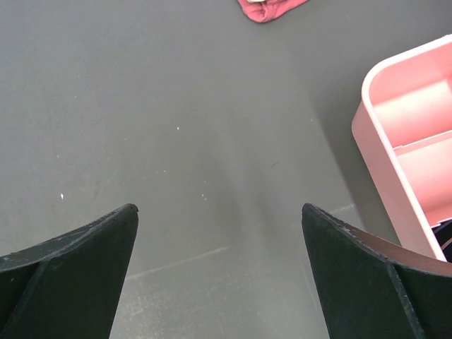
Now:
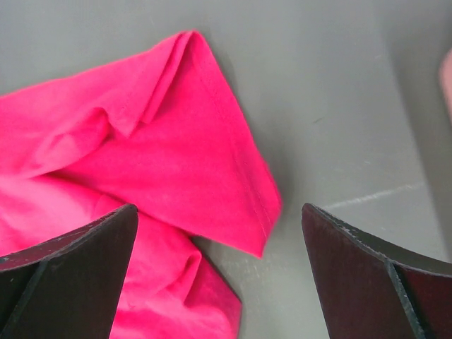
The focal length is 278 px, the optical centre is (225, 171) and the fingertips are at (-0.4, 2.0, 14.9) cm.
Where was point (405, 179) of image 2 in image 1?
[340, 203]
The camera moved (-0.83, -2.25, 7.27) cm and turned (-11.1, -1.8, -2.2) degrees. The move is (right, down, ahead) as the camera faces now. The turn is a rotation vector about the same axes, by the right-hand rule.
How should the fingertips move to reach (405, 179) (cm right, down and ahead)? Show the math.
Same point in image 1: (340, 203)
Lens distortion: small
Without the rotation = (340, 203) rotated by (11.1, 1.8, 2.2) degrees = (349, 154)
Shift in x = 349 - 405 = -56 px
Pixels from centre = 349 - 225 = 124 px
Depth = (focal length · move right - pixels from centre · move ahead) / shift = (278 · (-0.83) - 124 · 7.27) / (-56) = (-230.74 - 901.48) / (-56) = -1132.22 / (-56) = 20.2 cm
Right of the camera ≈ 13.3 cm
Down from the camera ≈ 0.6 cm
Offset = (right, down, depth) - fingertips = (13.3, 0.6, 20.2) - (-0.4, 2.0, 14.9) = (13.7, -1.4, 5.3) cm
Is that point where the fingertips would close? no
